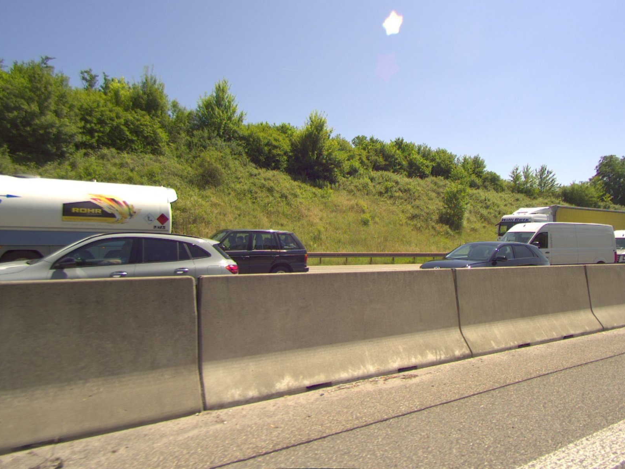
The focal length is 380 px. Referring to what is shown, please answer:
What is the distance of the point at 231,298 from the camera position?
12.2 feet

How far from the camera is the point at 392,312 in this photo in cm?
469

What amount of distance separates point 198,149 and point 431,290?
107 feet

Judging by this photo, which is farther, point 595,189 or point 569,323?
point 595,189

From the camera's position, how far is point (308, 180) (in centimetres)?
3823

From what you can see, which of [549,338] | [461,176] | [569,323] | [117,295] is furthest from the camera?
[461,176]

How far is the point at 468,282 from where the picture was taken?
5476 millimetres

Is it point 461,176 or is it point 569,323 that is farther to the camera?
point 461,176

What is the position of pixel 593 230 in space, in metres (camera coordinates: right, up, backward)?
(13.36, 0.17, -18.07)

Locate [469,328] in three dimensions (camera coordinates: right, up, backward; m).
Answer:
(2.17, -1.24, -5.28)

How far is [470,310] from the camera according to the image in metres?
5.43

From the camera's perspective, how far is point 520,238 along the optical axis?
1730cm

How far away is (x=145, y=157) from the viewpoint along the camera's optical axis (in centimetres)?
3069

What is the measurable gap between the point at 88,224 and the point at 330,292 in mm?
11062

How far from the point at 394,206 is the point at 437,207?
596 cm

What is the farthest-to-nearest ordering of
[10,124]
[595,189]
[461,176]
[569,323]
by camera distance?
[595,189], [461,176], [10,124], [569,323]

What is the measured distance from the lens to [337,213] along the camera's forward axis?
3429 centimetres

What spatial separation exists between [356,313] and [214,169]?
98.3ft

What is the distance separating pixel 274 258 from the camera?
465 inches

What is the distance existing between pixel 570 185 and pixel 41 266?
75.4m

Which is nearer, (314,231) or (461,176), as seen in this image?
(314,231)

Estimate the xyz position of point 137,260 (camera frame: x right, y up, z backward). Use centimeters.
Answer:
(-277, -40, -613)

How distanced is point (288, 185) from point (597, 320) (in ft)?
95.7
